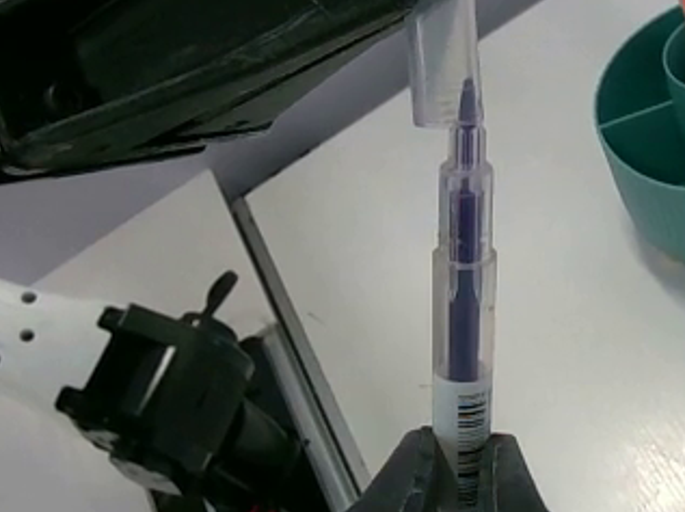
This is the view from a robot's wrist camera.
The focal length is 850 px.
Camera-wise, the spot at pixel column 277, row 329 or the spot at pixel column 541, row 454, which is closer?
the spot at pixel column 541, row 454
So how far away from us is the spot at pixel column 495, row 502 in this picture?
10.2 cm
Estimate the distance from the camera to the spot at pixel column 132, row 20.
14.8 cm
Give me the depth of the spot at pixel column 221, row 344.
45.8 cm
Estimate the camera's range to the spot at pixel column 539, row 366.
50.0 cm
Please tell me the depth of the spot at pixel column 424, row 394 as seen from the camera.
52.8 cm
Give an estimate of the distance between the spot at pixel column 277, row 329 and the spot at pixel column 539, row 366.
20.1 cm
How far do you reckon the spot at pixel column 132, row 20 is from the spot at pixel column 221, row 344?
32.2 cm
